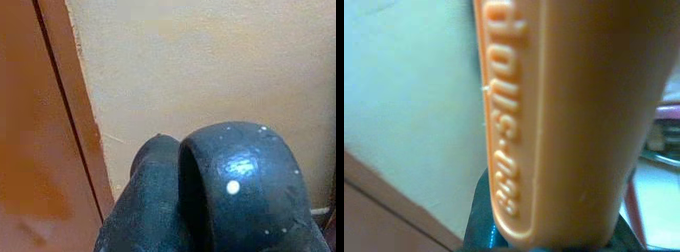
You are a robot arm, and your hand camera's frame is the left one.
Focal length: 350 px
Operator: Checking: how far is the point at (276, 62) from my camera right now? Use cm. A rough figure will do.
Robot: 56
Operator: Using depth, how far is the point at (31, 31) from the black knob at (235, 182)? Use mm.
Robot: 487
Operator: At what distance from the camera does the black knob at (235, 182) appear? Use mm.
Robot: 57
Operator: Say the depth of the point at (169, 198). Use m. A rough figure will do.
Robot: 0.07
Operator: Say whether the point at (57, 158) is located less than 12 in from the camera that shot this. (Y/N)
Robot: N
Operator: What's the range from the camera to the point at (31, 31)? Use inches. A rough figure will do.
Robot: 19
